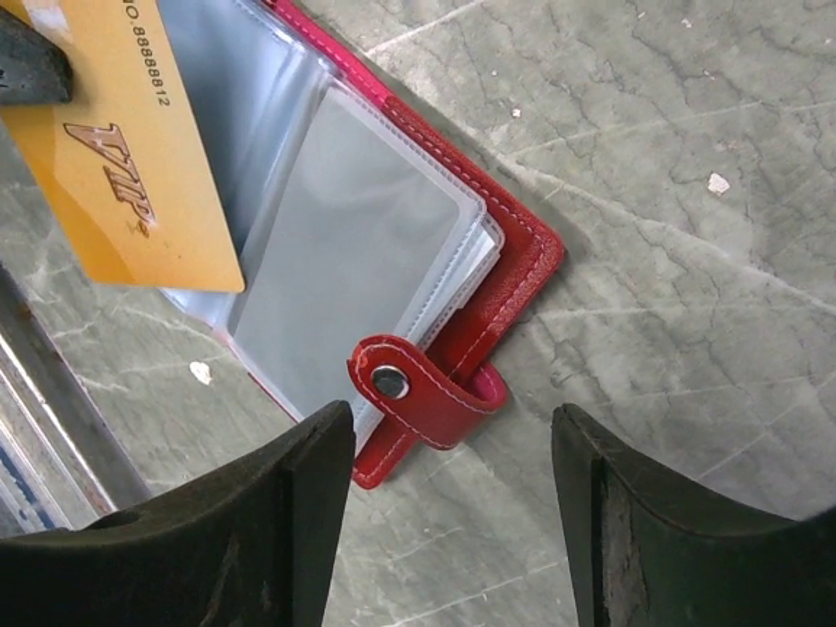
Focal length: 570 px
Q1. Can you confirm the orange-yellow plastic credit card lies to the right of the end effector?
A1. no

Q2. Say the depth of the red card holder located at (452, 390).
A2. 5.4in

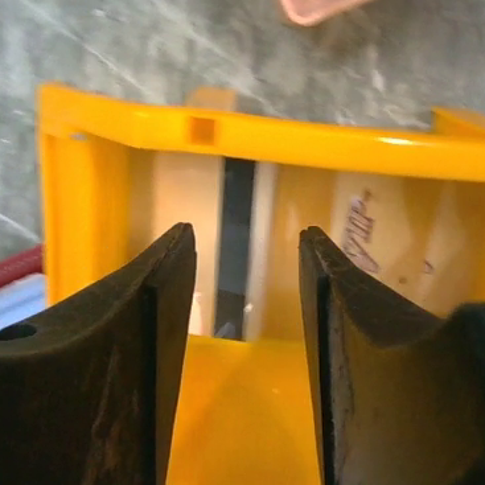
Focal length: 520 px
Q3. Can you confirm the yellow bin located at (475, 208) lies to the right of the end effector?
A3. yes

Q4. Say the depth of the yellow bin.
A4. 8.1in

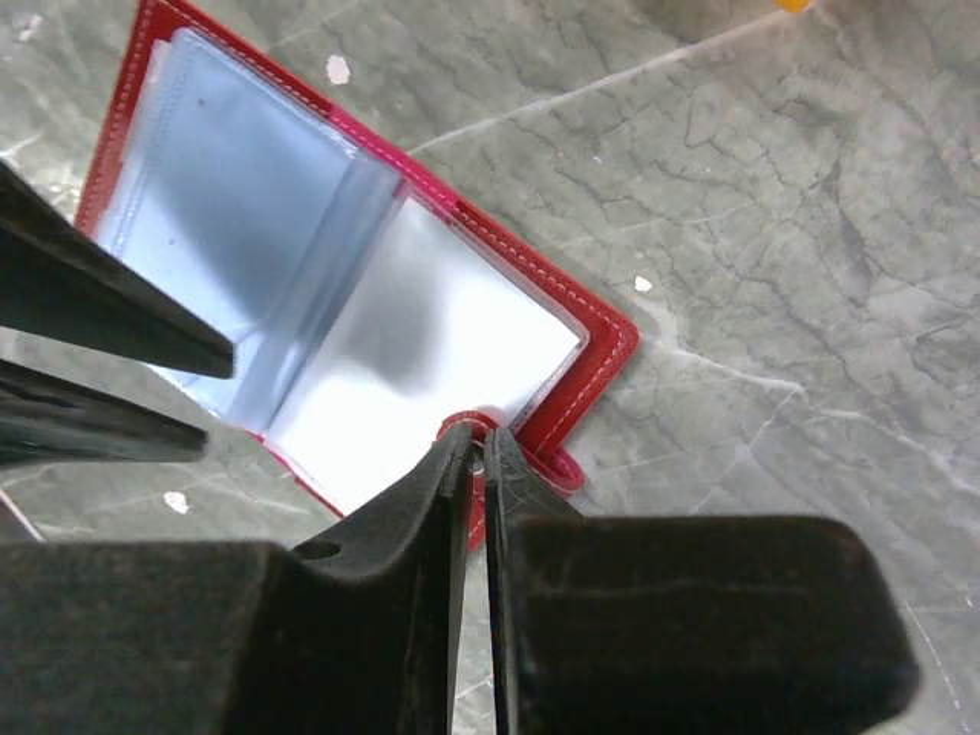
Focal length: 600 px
Q5. Can you confirm the flat-open card holder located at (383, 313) lies to the right of the end effector?
A5. no

Q6. Say the depth of the flat-open card holder.
A6. 6.6in

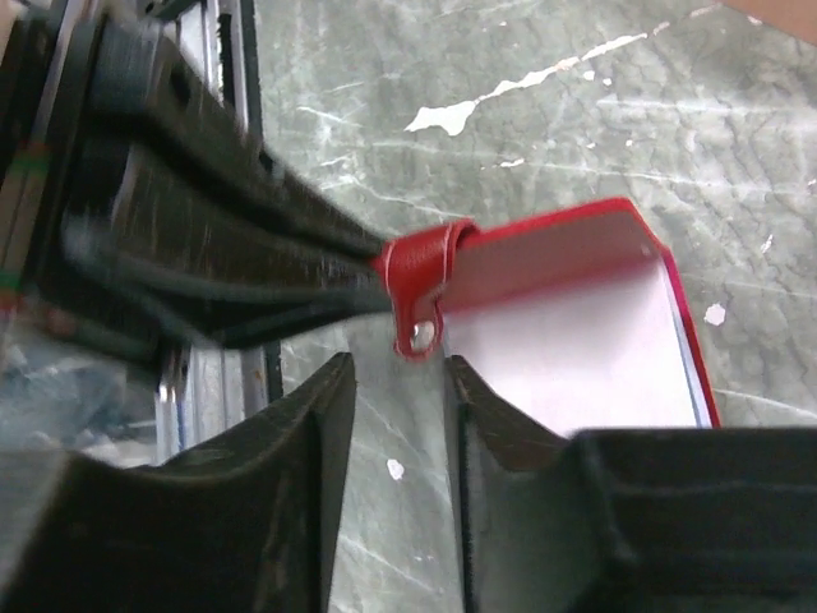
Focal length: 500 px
Q7. Can you confirm the red card holder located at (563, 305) lies to the right of the end effector?
A7. yes

Q8. Say the depth of the red card holder.
A8. 8.4in

